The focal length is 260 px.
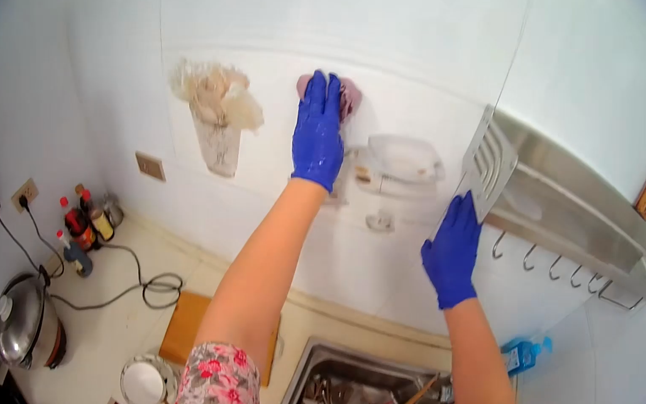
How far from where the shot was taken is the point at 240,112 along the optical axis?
0.432m

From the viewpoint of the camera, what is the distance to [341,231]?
21.14 inches

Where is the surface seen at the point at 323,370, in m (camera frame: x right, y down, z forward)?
(0.004, 0.574, 0.759)

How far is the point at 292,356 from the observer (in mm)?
629

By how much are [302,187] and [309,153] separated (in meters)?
0.050

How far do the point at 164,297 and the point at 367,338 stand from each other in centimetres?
64.6

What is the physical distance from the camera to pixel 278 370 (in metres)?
0.592

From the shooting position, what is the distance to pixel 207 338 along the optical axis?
238 millimetres

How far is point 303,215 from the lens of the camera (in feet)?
1.059

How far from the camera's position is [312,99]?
35.0cm

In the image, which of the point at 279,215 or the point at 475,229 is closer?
the point at 279,215

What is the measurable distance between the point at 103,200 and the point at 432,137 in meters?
1.116

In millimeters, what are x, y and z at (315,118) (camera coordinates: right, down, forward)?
(-11, -116, 350)

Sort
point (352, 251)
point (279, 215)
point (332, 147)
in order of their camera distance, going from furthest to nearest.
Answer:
1. point (352, 251)
2. point (332, 147)
3. point (279, 215)

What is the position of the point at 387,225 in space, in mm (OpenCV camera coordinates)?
(122, 45, 482)

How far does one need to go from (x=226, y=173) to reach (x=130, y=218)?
659 mm

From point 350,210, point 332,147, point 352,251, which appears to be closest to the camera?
point 332,147

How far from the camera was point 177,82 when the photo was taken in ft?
1.390

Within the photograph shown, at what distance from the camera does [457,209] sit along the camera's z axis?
0.386m

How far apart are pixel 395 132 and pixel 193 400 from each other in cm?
41.9

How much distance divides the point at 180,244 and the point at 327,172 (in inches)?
28.86
